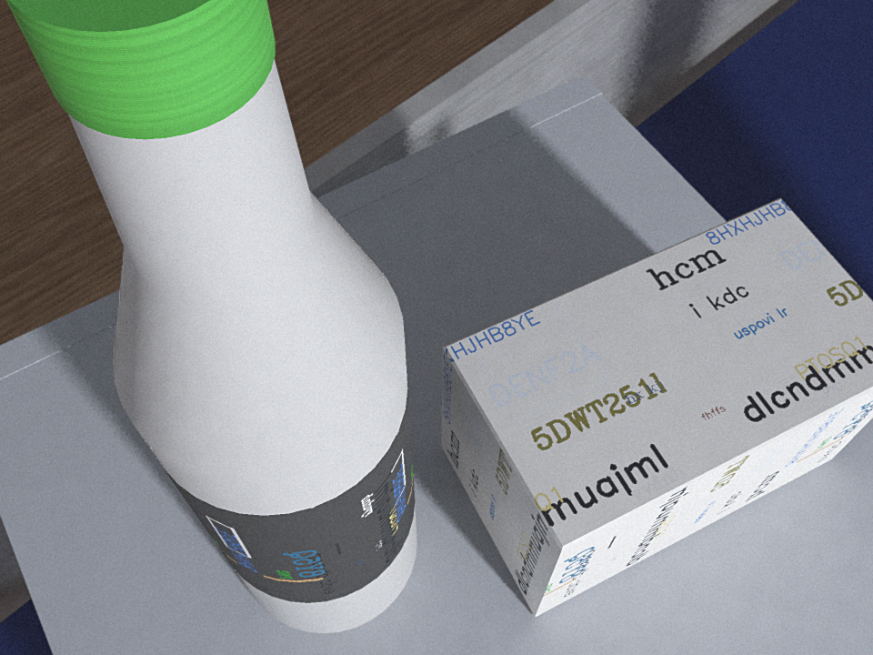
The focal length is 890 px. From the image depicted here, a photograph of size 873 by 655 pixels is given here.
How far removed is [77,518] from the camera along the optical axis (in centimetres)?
30.8

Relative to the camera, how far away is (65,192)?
6.572ft

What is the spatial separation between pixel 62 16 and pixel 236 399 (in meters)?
0.07

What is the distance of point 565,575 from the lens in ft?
0.84

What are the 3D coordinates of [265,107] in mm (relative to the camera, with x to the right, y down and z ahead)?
(-23, -30, 121)

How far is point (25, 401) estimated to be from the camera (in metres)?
0.33

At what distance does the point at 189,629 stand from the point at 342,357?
168 millimetres

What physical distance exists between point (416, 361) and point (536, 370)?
93mm

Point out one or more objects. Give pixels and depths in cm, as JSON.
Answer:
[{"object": "box", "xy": [657, 399], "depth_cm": 25.0}]

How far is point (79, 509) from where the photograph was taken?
1.017ft

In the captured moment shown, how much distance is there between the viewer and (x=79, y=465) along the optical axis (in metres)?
0.32

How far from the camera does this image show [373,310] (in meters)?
0.17

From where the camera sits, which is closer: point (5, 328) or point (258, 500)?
point (258, 500)

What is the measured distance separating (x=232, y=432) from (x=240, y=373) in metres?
0.01

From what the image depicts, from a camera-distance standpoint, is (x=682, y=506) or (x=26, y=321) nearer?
(x=682, y=506)

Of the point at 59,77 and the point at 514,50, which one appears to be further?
the point at 514,50

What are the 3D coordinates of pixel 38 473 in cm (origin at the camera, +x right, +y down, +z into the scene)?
(-14.1, 5.2, 31.7)

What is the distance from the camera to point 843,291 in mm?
268
